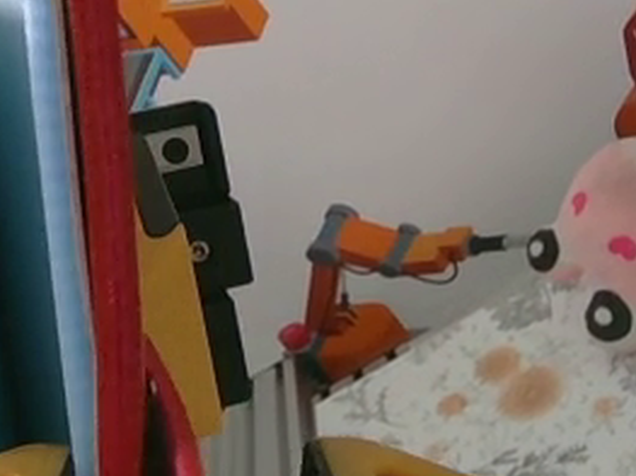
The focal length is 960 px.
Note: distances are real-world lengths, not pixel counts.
**Question:** how far apart point (313,322) and point (134,375)
Reply in plain English.
**Answer:** Around 70.8 centimeters, point to point.

**Question:** What's the distance to point (414,134) from the camera position? Reply in plain English.
**Answer:** 71.9 centimeters from the camera.

**Question:** Give the depth of point (313,322) relative to the camera. Reply in plain English.
**Answer:** Roughly 78.5 centimeters.

**Question:** Which is closer: point (390,271), point (134,375)? Reply in plain English.
**Answer:** Going with point (134,375).

**Question:** Is it the case that point (93,131) is closer to the camera than point (506,443)? (Y/N)
**Answer:** Y.

**Question:** Depth of point (90,59) from the viewer? Reply in plain English.
**Answer:** Its depth is about 7.3 centimeters.

**Question:** If I drew a straight line from point (414,134) to point (390,271), how long would it be? Reply in plain English.
**Answer:** ~11.6 centimeters

**Question:** Checking: how far is point (506,443) from point (93,131)? Reply in plain English.
**Answer:** Just about 53.5 centimeters.

